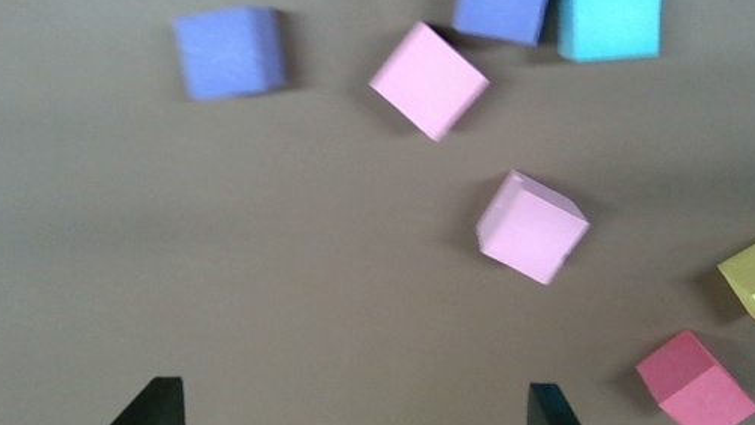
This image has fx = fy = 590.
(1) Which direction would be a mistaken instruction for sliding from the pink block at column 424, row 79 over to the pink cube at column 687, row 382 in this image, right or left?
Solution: left
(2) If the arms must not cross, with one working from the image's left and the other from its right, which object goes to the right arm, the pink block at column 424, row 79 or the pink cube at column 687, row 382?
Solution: the pink cube
